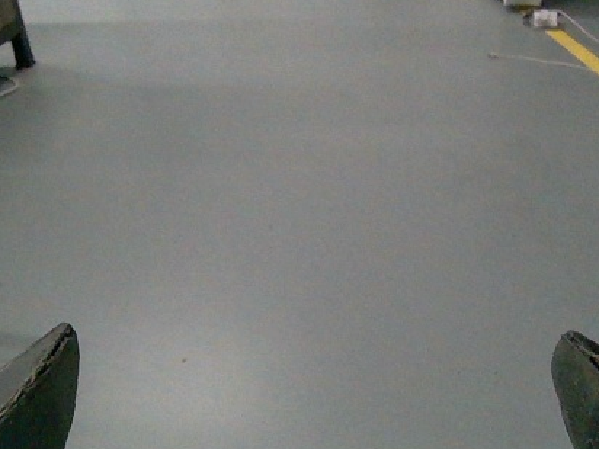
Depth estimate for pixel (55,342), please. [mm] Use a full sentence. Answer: The camera is separated from pixel (55,342) by 88 millimetres.
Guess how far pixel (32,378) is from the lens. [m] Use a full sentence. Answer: Looking through the camera, pixel (32,378) is about 0.080 metres away.
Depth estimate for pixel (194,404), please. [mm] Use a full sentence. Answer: Pixel (194,404) is at a depth of 727 millimetres.
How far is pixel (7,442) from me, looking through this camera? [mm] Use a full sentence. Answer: The camera is separated from pixel (7,442) by 73 millimetres.
